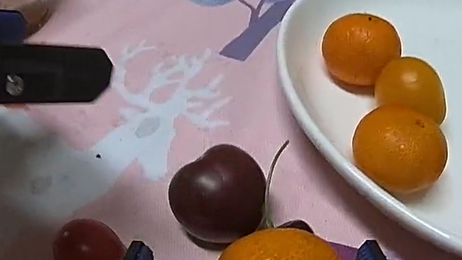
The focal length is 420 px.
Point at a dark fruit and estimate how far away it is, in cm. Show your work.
Pixel: (217, 196)
Edge pixels: (181, 224), (261, 169)
Size in pixels = sqrt((261 - 181)^2 + (224 - 169)^2) = 97 px
True size: about 4.0 cm
Distance from the camera = focal length * true size / size in pixels = 420 * 4.0 / 97 = 17.3 cm
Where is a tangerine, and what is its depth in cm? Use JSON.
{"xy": [357, 42], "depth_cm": 21.5}
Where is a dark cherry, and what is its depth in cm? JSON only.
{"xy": [88, 252], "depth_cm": 15.1}
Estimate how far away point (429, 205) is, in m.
0.18
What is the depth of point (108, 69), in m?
0.13
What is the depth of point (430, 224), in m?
0.14
